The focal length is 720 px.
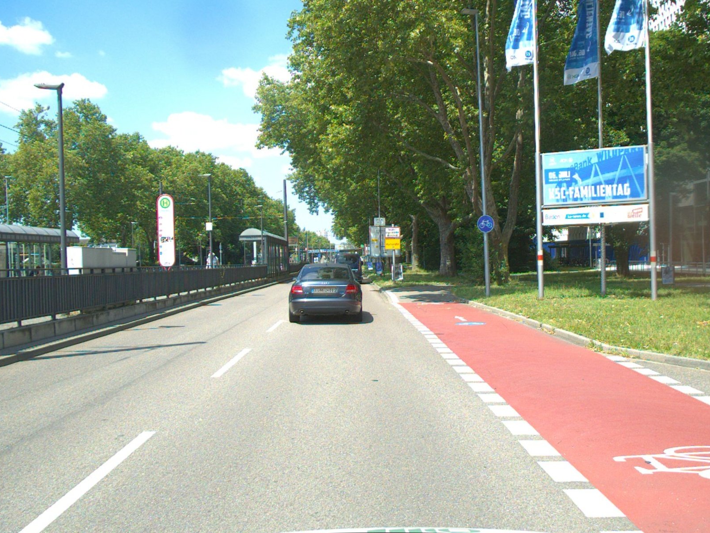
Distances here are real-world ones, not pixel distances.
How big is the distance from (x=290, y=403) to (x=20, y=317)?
702 cm

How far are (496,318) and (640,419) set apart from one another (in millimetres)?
11233

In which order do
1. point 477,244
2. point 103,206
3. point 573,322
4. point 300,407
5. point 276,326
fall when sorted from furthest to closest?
point 103,206, point 477,244, point 276,326, point 573,322, point 300,407

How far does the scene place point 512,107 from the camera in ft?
96.0

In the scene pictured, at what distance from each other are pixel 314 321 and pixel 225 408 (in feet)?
35.5

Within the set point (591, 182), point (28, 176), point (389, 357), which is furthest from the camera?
point (28, 176)

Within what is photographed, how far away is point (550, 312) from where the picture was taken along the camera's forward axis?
17.7 metres

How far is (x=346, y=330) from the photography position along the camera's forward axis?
1572 centimetres

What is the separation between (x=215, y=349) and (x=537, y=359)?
5.48 meters

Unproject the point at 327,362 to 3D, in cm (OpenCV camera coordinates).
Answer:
(-41, 136, 1076)

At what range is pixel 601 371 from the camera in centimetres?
974

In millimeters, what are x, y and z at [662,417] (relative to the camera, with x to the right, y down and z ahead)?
(2980, 1393, 6841)

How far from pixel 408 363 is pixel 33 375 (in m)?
5.17

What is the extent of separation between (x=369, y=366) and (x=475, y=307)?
41.9 ft

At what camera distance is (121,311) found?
17.6m

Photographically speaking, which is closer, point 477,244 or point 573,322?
point 573,322

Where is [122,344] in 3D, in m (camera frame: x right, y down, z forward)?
(-4.24, 1.36, 13.31)

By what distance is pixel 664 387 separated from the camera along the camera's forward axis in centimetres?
849

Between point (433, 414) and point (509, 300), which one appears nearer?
point (433, 414)

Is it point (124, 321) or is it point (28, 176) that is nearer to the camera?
point (124, 321)

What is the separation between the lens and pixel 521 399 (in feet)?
25.7

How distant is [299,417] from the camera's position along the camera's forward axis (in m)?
7.07

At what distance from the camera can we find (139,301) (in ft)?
63.7
